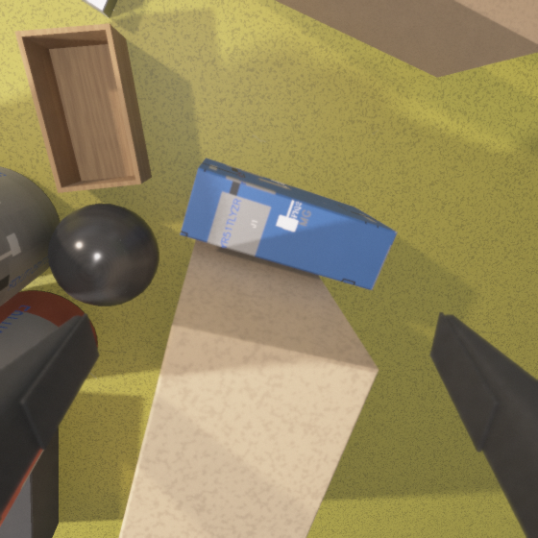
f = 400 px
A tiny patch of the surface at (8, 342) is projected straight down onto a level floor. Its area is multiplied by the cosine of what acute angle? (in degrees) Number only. 90
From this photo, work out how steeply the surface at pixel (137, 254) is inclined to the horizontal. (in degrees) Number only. 51
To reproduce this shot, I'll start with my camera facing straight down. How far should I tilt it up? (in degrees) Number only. 20
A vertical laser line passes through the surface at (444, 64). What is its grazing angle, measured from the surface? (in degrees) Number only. 0
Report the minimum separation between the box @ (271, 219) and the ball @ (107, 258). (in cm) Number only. 2.0
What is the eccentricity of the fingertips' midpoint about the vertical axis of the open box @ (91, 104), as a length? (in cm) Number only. 9.7
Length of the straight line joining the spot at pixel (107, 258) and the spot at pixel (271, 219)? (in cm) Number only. 7.7
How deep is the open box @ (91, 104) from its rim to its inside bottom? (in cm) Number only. 2.8
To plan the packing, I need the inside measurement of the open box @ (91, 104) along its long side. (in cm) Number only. 6.4
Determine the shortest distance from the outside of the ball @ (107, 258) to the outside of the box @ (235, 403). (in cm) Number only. 1.6
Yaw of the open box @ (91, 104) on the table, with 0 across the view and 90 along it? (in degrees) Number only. 85
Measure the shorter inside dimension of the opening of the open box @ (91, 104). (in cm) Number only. 3.5
